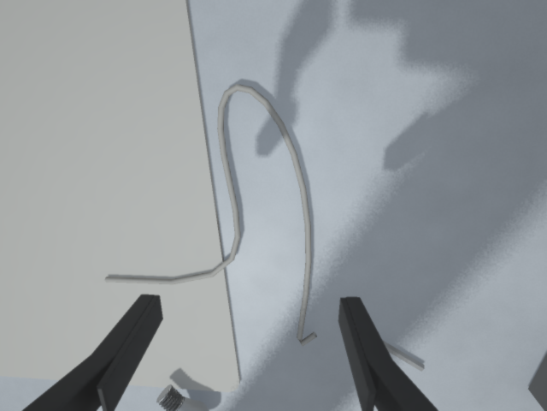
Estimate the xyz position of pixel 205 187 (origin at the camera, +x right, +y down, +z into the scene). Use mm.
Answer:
(-41, -11, 183)

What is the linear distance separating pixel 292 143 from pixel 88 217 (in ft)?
0.475

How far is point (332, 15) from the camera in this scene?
15.1 centimetres

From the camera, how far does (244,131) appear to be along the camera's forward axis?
0.174 metres

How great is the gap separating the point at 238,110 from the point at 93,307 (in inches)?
7.01

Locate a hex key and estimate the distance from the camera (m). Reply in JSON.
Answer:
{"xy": [404, 357], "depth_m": 0.191}

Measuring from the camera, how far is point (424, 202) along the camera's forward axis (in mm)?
168

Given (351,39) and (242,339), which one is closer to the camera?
(351,39)

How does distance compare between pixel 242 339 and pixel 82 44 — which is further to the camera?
pixel 242 339

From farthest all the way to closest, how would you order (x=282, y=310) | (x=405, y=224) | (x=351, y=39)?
1. (x=282, y=310)
2. (x=405, y=224)
3. (x=351, y=39)

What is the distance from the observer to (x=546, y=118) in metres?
0.148

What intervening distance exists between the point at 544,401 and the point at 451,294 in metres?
0.077

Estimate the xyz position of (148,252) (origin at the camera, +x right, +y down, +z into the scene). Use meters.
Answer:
(-0.083, 0.031, 0.202)

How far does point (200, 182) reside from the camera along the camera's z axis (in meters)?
0.183

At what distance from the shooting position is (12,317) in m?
0.239

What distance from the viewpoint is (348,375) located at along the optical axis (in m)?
0.206

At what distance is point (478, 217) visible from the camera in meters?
0.166
